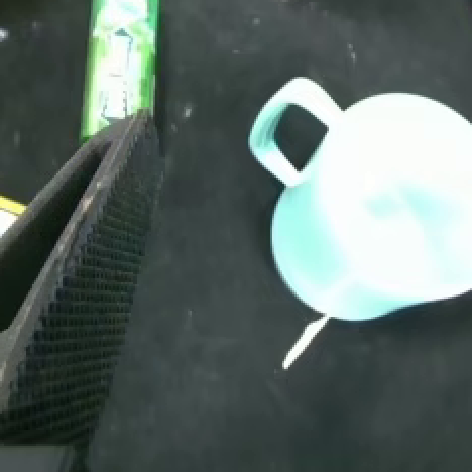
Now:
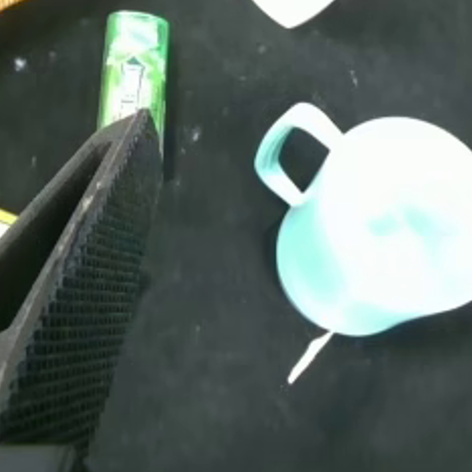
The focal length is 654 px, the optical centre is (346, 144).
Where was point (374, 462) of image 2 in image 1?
[371, 450]
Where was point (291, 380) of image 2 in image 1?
[286, 365]
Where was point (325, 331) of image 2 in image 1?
[321, 315]
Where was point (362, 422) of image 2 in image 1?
[359, 408]
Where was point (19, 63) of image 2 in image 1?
[0, 34]
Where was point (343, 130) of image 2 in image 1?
[343, 106]
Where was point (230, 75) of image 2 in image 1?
[224, 49]
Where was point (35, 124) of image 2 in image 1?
[18, 98]
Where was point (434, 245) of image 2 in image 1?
[438, 228]
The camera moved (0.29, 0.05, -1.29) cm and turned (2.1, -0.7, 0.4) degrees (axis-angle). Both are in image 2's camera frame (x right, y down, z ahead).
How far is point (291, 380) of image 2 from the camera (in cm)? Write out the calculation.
Match in image 1: (286, 365)
Lens distortion: small
Corrected for the turn = (286, 365) rotated by (-2.1, 0.7, -0.4) degrees = (295, 392)
Disparity in y = 392 − 380 = 12 px
Pixels from centre = 392 − 144 = 248 px
Depth = (focal length × move down − pixels from centre × move ahead) ÷ disparity = (654 × 0.05 − 248 × (-1.29)) ÷ 12 = (32.7 − (-319.92)) ÷ 12 = 352.62 ÷ 12 = 29.4 cm
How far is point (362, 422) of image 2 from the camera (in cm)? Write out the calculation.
Match in image 1: (359, 408)
Lens distortion: small
Corrected for the turn = (359, 408) rotated by (-2.1, 0.7, -0.4) degrees = (369, 436)
Disparity in y = 436 − 422 = 14 px
Pixels from centre = 436 − 144 = 292 px
Depth = (focal length × move down − pixels from centre × move ahead) ÷ disparity = (654 × 0.05 − 292 × (-1.29)) ÷ 14 = (32.7 − (-376.68)) ÷ 14 = 409.38 ÷ 14 = 29.2 cm
